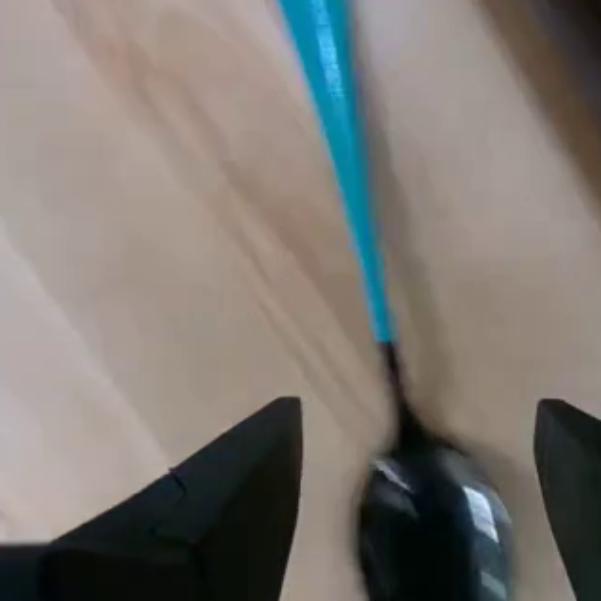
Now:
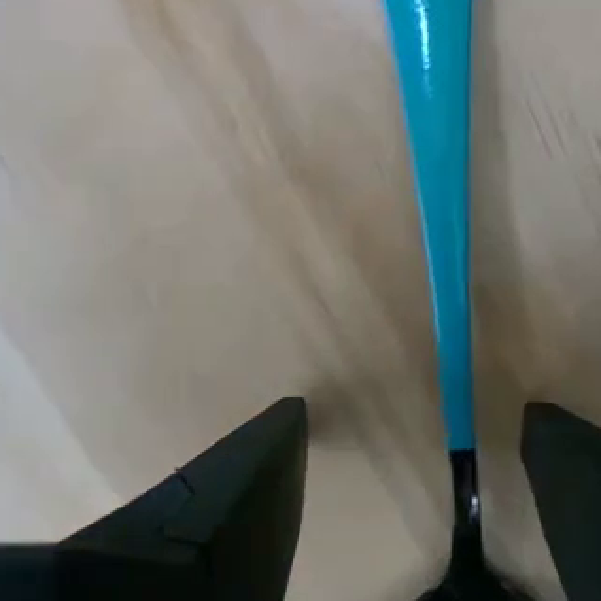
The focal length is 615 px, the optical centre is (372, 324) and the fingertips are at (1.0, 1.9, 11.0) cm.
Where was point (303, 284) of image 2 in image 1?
[250, 257]
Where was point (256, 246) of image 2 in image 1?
[214, 235]
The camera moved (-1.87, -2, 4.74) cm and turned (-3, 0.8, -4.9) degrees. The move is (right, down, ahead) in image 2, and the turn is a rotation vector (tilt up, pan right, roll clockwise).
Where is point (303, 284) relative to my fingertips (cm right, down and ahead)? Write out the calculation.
In image 1: (250, 257)
Lens distortion: small
Without the rotation = (250, 257) rotated by (3, -0.8, 4.9) degrees = (248, 213)
Disparity in y = 213 - 284 = -71 px
Pixels from centre = 213 - 324 = -111 px
Depth = (focal length · move down - pixels from centre · move ahead) / disparity = (615 · (-2) - (-111) · 4.74) / (-71) = (-1230 - (-526.14)) / (-71) = -703.86 / (-71) = 9.9 cm
Right of the camera = (x - centre x) · depth / focal length = (303 - 372) · 9.9 / 615 = -1.1 cm
Down from the camera = (y - centre y) · depth / focal length = (284 - 324) · 9.9 / 615 = -0.6 cm
Offset = (right, down, depth) - fingertips = (-1.1, -0.6, 9.9) - (1.0, 1.9, 11.0) = (-2.1, -2.5, -1.1) cm
Between the fingers? no
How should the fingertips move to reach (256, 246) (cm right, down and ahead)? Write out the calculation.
In image 1: (214, 235)
Lens distortion: small
Without the rotation = (214, 235) rotated by (3, -0.8, 4.9) degrees = (213, 188)
Disparity in y = 188 - 246 = -58 px
Pixels from centre = 188 - 324 = -136 px
Depth = (focal length · move down - pixels from centre · move ahead) / disparity = (615 · (-2) - (-136) · 4.74) / (-58) = (-1230 - (-644.64)) / (-58) = -585.36 / (-58) = 10.1 cm
Right of the camera = (x - centre x) · depth / focal length = (256 - 372) · 10.1 / 615 = -1.9 cm
Down from the camera = (y - centre y) · depth / focal length = (246 - 324) · 10.1 / 615 = -1.3 cm
Offset = (right, down, depth) - fingertips = (-1.9, -1.3, 10.1) - (1.0, 1.9, 11.0) = (-2.9, -3.2, -0.9) cm
Between the fingers? no
